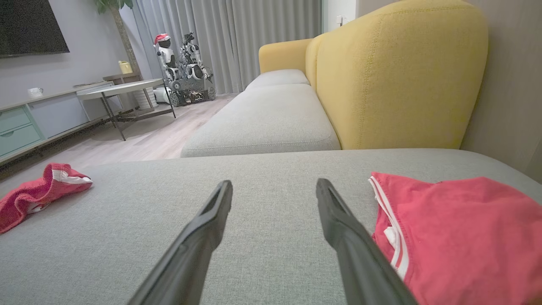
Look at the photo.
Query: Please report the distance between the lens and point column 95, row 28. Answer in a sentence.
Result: From the viewpoint of this photo, point column 95, row 28 is 2.64 m away.
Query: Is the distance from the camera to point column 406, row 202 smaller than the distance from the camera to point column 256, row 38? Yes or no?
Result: yes
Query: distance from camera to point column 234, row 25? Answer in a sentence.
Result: By my estimate, point column 234, row 25 is 3.31 m from the camera.
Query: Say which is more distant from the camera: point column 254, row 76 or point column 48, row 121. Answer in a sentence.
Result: Given point column 254, row 76 and point column 48, row 121, the farther one from the lens is point column 254, row 76.
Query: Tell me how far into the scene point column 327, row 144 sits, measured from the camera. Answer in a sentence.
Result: The distance from the camera to point column 327, row 144 is 0.67 m.
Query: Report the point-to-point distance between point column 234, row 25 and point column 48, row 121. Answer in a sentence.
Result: The direct distance between point column 234, row 25 and point column 48, row 121 works out to 2.81 m.
